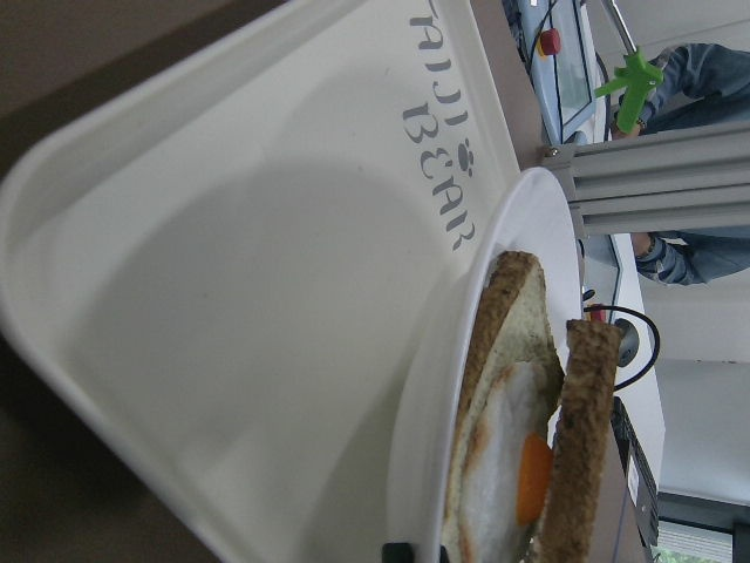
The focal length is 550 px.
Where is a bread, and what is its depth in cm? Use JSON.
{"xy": [566, 524], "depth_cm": 16.0}
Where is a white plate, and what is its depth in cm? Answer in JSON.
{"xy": [415, 462], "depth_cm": 14.8}
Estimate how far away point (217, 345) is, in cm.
16.0
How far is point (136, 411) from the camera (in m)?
0.138
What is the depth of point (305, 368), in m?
0.190
